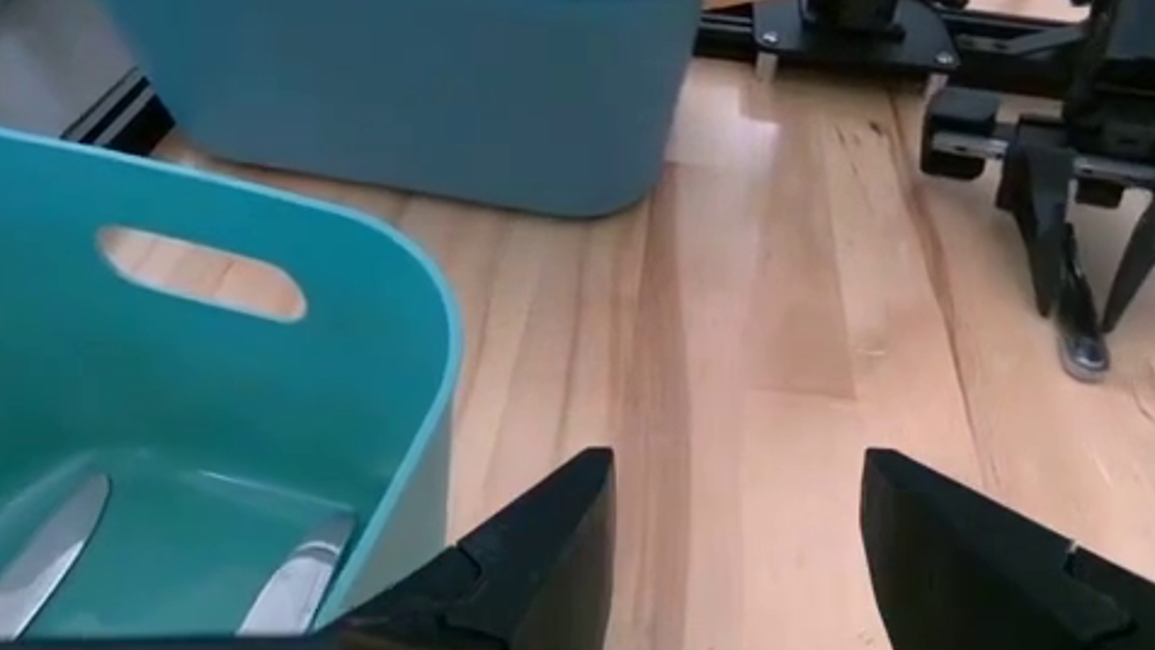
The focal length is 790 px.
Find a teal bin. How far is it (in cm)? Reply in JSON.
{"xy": [462, 71], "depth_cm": 30.8}
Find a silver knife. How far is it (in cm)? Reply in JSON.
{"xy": [10, 605], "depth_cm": 22.6}
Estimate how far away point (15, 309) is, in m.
0.219
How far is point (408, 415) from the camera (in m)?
0.217
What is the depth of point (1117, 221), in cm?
41.3
